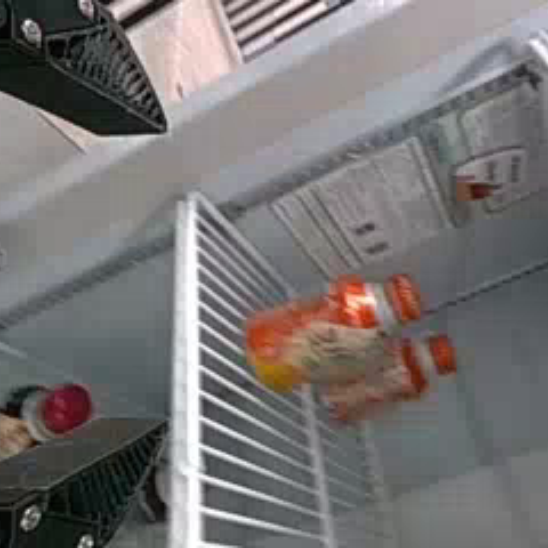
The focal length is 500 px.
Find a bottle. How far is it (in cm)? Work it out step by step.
Location: (316, 336)
Edge pixels: (256, 368), (419, 297)
Apparent size = √((419 - 256)² + (368 - 297)²) = 178 px
True size ≈ 12.8 cm
Distance from the camera = focal length × true size / apparent size = 500 × 12.8 / 178 = 36.0 cm
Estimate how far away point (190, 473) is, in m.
0.26
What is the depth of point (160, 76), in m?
1.82
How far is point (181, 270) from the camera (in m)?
0.34
